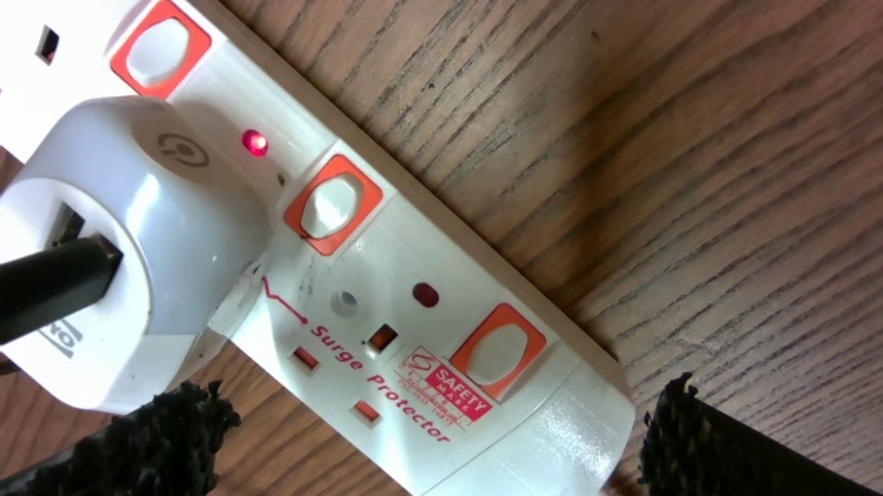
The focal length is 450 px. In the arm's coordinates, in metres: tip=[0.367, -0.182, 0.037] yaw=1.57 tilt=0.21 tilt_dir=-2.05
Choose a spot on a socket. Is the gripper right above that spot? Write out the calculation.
Socket: pixel (455, 343)
Where the gripper would land: (451, 359)
Offset right in the picture ≈ 0.001 m
Offset up in the picture ≈ 0.004 m
Picture right, in the arm's axes = (cos(yaw), sin(yaw)) = (cos(1.57), sin(1.57)) = (0.001, 1.000)
Picture up, in the arm's axes = (-sin(yaw), cos(yaw)) = (-1.000, 0.001)
Move = offset right × picture right + offset up × picture up = 0.001 × (0.001, 1.000) + 0.004 × (-1.000, 0.001) = (-0.004, 0.001) m
Target = tip + move = (0.367, -0.182) + (-0.004, 0.001) = (0.363, -0.181) m
Length of the move = √((-0.004)² + 0.001²) = 0.004 m
Lined up (within 0.02 m)? 0.004 < 0.02, so yes
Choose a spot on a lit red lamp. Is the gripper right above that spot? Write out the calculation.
Lit red lamp: pixel (254, 142)
Where the gripper would land: (451, 359)
Offset right in the picture ≈ -0.048 m
Offset up in the picture ≈ 0.052 m
Picture right, in the arm's axes = (cos(yaw), sin(yaw)) = (cos(1.57), sin(1.57)) = (0.001, 1.000)
Picture up, in the arm's axes = (-sin(yaw), cos(yaw)) = (-1.000, 0.001)
Move = offset right × picture right + offset up × picture up = -0.048 × (0.001, 1.000) + 0.052 × (-1.000, 0.001) = (-0.052, -0.048) m
Target = tip + move = (0.367, -0.182) + (-0.052, -0.048) = (0.315, -0.230) m
Length of the move = √((-0.052)² + (-0.048)²) = 0.071 m
Lined up (within 0.02 m)? 0.071 ≥ 0.02, so no
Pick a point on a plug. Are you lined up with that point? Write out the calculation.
Plug: pixel (131, 236)
Where the gripper would land: (451, 359)
Offset right in the picture ≈ -0.052 m
Offset up in the picture ≈ 0.040 m
Picture right, in the arm's axes = (cos(yaw), sin(yaw)) = (cos(1.57), sin(1.57)) = (0.001, 1.000)
Picture up, in the arm's axes = (-sin(yaw), cos(yaw)) = (-1.000, 0.001)
Move = offset right × picture right + offset up × picture up = -0.052 × (0.001, 1.000) + 0.040 × (-1.000, 0.001) = (-0.040, -0.052) m
Target = tip + move = (0.367, -0.182) + (-0.040, -0.052) = (0.327, -0.234) m
Length of the move = √((-0.040)² + (-0.052)²) = 0.066 m
Lined up (within 0.02 m)? 0.066 ≥ 0.02, so no
